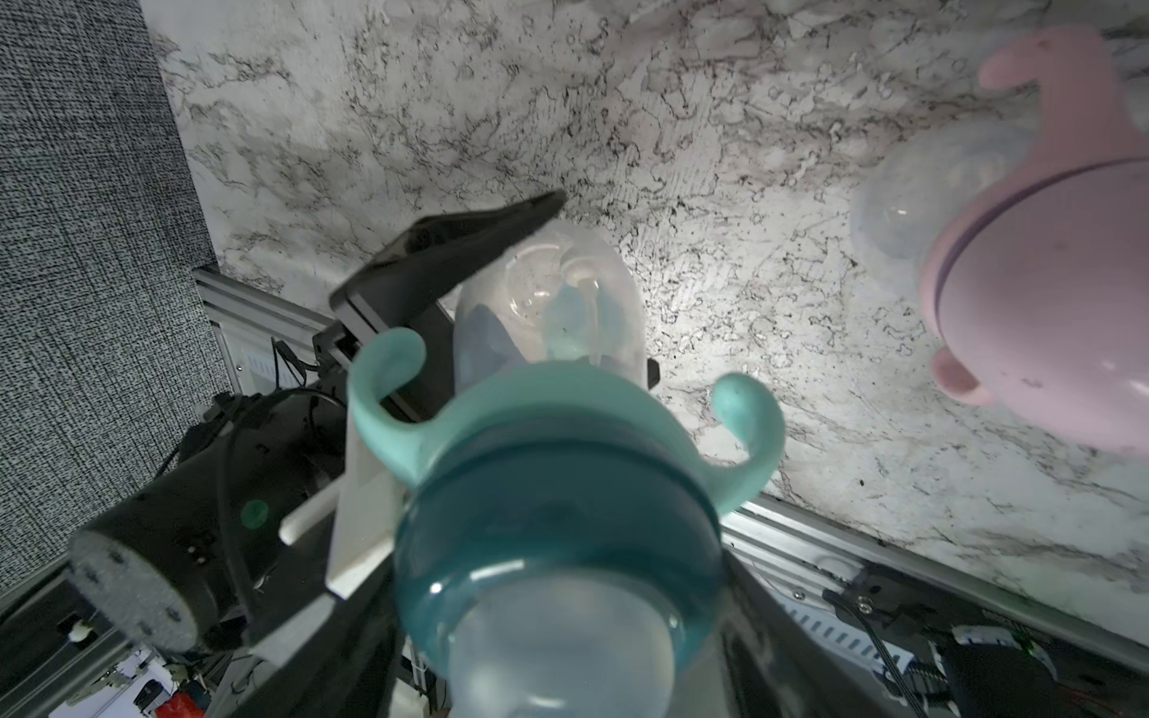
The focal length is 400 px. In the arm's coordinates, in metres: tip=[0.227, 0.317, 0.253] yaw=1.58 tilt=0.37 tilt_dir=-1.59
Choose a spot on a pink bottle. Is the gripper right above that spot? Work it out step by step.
Pink bottle: pixel (1035, 267)
Going straight down, the gripper lands at: (681, 279)
Error right in the picture ≈ 0.104 m
Error up in the picture ≈ 0.058 m
Picture right, in the arm's axes = (cos(yaw), sin(yaw)) = (cos(1.58), sin(1.58)) = (-0.009, 1.000)
Picture up, in the arm's axes = (-sin(yaw), cos(yaw)) = (-1.000, -0.009)
Move = error right × picture right + error up × picture up = 0.104 × (-0.009, 1.000) + 0.058 × (-1.000, -0.009) = (-0.059, 0.103) m
Goal = tip + move = (0.227, 0.317) + (-0.059, 0.103) = (0.168, 0.420) m
Distance to move = √((-0.059)² + 0.103²) = 0.119 m
Lined up (within 0.02 m)? 0.119 ≥ 0.02, so no
